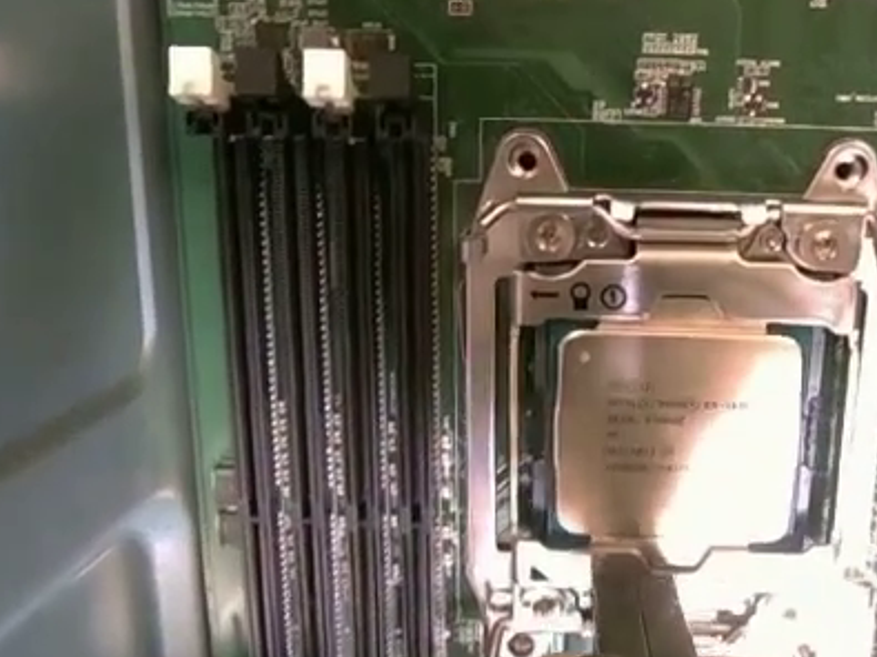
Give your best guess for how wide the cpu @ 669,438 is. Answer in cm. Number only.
4.4

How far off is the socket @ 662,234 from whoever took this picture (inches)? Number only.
5.8

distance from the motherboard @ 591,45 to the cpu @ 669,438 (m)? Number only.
0.068

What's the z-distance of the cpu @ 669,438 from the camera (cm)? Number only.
15.4

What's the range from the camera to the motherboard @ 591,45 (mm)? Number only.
146

